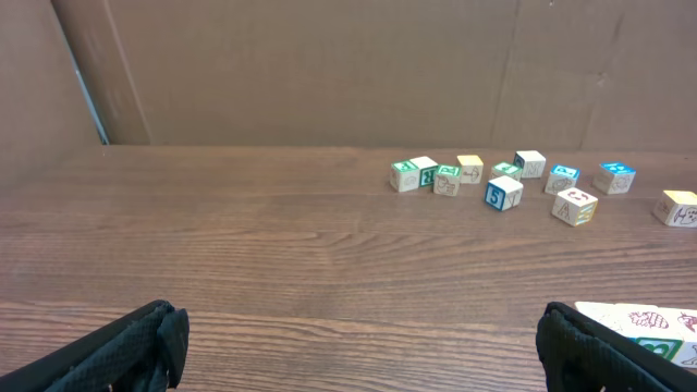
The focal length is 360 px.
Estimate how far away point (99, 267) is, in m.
0.363
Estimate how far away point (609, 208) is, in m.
0.432
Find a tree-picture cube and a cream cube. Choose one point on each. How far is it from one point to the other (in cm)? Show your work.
Tree-picture cube: at (471, 162), depth: about 47.8 cm
Cream cube: at (676, 206), depth: about 38.5 cm
Gap in the image plane: about 20.4 cm
Depth gap = 47.8 - 38.5 = 9.3 cm
Total distance = sqrt(gap in the image plane^2 + depth gap^2) = sqrt(20.4^2 + 9.3^2) = 22.4 cm
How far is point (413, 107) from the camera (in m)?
0.584
